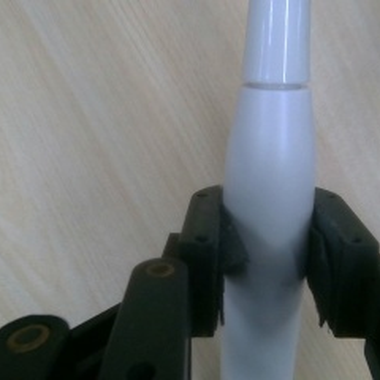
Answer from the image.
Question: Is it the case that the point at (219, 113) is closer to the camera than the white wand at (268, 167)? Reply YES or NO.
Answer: NO

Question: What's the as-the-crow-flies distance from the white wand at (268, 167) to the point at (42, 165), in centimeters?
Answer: About 10.7 cm.

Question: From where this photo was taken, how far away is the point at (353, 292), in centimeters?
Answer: Depth: 7.1 cm.

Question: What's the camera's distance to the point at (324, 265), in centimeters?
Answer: Depth: 7.8 cm.

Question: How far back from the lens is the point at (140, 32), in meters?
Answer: It's about 0.138 m away.

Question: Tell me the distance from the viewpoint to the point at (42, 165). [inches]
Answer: The camera is 5.9 in from the point at (42, 165).

